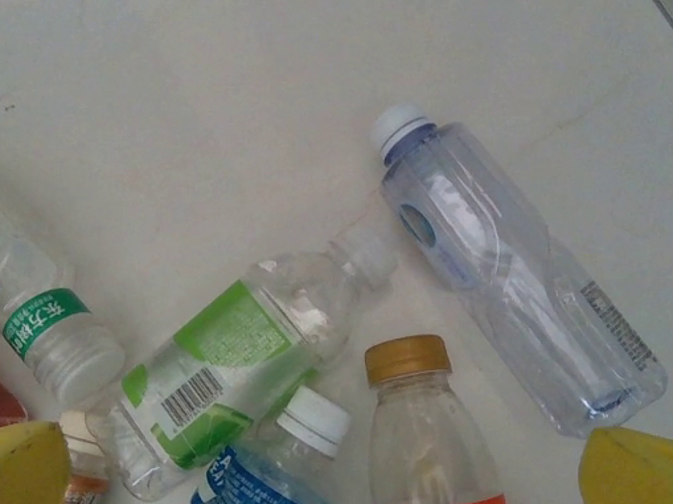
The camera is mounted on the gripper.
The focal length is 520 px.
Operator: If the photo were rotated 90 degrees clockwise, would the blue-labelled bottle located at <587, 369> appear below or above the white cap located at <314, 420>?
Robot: below
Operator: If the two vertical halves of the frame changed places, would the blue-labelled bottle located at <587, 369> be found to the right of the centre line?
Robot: no
